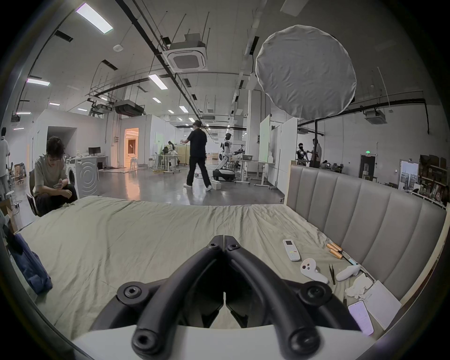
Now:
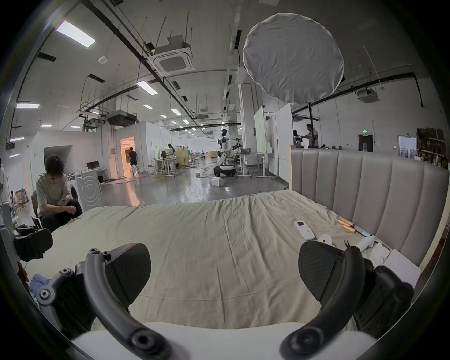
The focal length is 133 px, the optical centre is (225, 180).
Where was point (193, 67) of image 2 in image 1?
[205, 68]
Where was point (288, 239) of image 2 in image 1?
[273, 257]
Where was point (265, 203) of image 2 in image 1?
[258, 216]
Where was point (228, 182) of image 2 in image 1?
[226, 187]
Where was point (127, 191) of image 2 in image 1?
[125, 182]
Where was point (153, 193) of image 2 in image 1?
[150, 187]
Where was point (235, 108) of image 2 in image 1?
[242, 113]
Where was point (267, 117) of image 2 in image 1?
[273, 127]
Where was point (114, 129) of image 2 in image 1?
[120, 118]
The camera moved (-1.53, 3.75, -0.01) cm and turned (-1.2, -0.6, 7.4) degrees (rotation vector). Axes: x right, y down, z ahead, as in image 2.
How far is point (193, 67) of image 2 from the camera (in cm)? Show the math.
In image 1: (205, 68)
Lens distortion: too large to triangulate
Depth by eye ≈ 264.4 cm
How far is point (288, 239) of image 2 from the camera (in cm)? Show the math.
In image 1: (273, 257)
Lens distortion: too large to triangulate
Depth by eye ≈ 47.3 cm
